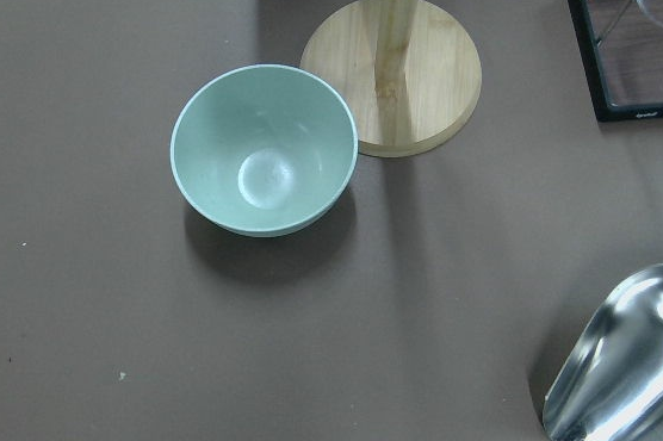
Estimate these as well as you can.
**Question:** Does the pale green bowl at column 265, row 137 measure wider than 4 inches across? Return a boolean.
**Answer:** true

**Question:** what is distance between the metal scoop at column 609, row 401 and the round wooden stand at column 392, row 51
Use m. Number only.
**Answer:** 0.288

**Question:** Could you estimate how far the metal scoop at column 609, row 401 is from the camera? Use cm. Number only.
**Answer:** 36.0

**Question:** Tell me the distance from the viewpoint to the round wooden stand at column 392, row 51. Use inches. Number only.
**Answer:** 16.3

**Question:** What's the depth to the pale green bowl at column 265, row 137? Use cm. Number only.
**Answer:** 43.9

